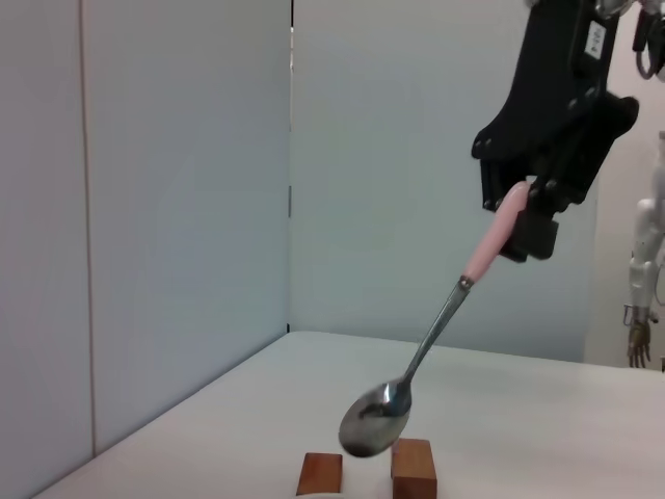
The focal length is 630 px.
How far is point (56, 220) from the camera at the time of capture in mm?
454

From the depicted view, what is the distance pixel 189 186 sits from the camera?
0.620 m

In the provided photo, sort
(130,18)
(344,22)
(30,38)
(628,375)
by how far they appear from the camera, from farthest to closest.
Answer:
(344,22) > (628,375) > (130,18) > (30,38)

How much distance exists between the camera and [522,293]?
816 mm

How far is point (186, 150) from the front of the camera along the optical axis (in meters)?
0.611

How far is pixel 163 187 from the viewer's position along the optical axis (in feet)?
1.898

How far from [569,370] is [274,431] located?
37.1cm

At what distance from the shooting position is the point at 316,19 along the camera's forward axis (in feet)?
2.739

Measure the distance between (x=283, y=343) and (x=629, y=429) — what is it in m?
0.418

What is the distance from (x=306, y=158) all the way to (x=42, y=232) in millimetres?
467

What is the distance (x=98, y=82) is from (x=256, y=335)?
394 mm

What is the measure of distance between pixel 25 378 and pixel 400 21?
60.9 centimetres

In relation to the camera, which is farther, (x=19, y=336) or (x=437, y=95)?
(x=437, y=95)

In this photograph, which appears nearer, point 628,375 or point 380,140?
point 628,375

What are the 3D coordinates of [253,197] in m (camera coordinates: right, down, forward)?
(-0.087, -0.067, 0.759)

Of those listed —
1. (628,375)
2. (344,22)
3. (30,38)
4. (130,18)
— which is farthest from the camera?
(344,22)

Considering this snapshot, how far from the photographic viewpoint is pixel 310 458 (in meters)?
0.481

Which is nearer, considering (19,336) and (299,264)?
(19,336)

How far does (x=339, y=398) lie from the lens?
0.646 metres

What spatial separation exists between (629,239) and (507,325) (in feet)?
5.849

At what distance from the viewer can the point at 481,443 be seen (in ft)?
1.805

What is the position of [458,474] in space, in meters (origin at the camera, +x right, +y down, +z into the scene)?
(0.103, 0.173, 0.496)

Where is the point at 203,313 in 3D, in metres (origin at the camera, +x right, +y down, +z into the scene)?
(-0.128, 0.064, 0.660)
